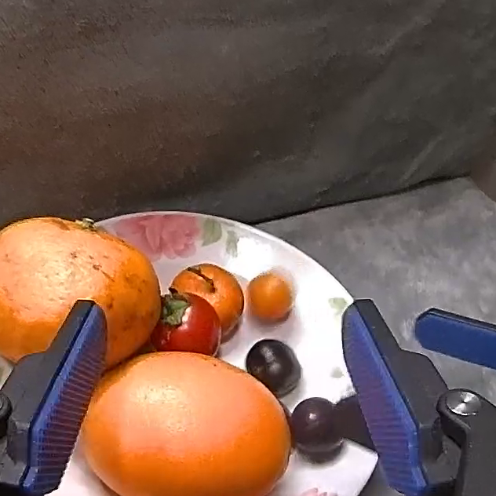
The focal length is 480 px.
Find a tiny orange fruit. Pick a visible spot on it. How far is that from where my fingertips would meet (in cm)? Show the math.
Where the fingertips would meet: pixel (223, 310), depth ≈ 13.1 cm
Tiny orange fruit: pixel (271, 295), depth ≈ 23.3 cm
Ahead = object depth − fingertip depth = 23.3 − 13.1 = 10.2 cm
Right of the fingertips ≈ 2.4 cm
Down from the fingertips ≈ 2.0 cm
Distance = √(ahead² + right² + down²) = √(10.2² + 2.4² + 2.0²) = 10.7 cm
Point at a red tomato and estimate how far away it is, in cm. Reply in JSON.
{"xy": [187, 324], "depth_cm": 19.1}
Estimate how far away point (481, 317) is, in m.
0.286
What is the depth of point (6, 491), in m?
0.059
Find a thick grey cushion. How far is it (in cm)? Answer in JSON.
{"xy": [38, 40], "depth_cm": 16.7}
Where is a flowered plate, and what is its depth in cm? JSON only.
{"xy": [317, 283], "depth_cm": 24.8}
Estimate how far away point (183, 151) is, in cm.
24.3
